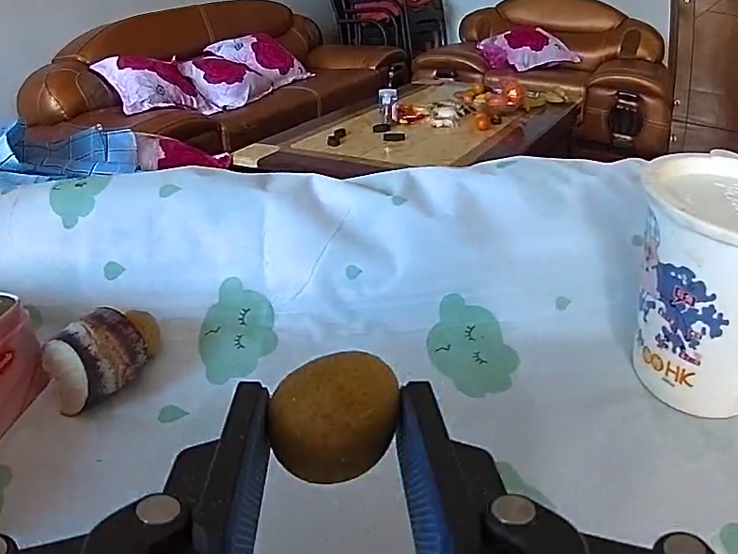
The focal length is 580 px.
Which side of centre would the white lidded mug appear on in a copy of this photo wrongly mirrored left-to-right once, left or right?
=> Left
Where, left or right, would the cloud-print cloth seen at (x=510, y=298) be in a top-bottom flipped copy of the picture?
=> Right
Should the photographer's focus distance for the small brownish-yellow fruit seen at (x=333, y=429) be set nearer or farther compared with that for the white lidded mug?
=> Nearer
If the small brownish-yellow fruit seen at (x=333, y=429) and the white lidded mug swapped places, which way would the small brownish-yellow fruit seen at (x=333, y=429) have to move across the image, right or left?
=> Right
